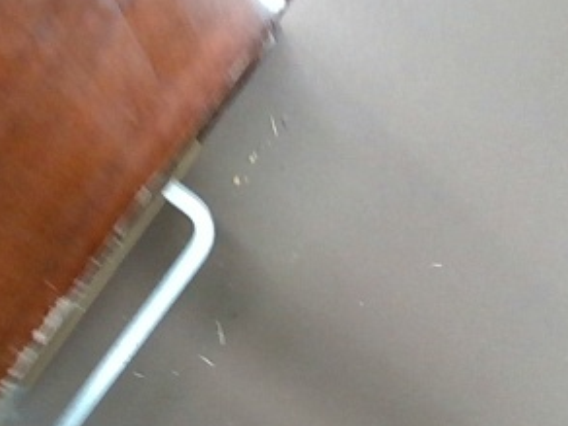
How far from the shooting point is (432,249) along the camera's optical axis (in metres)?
0.504

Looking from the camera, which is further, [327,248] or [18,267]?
[327,248]

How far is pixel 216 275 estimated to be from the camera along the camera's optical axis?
50.1 cm

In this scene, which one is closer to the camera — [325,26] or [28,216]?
[28,216]

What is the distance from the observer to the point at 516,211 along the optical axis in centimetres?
50.2

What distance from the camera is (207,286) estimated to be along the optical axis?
502 mm

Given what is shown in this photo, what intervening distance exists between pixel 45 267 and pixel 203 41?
0.103 m

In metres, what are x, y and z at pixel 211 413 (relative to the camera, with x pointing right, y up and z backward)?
(-0.051, -0.139, -0.520)

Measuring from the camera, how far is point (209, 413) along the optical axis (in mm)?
519

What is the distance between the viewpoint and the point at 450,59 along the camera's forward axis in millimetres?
480

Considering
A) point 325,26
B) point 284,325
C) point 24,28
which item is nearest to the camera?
point 24,28

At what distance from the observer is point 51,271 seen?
11.05 inches

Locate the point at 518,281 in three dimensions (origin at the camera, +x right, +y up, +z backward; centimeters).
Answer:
(15.5, -4.5, -51.1)

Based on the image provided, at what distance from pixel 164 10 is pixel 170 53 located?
0.59 inches

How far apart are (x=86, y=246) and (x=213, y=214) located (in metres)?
0.215

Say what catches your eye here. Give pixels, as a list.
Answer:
- handle (121, 360)

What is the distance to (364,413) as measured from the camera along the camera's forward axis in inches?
20.65

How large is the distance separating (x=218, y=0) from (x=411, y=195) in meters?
0.262
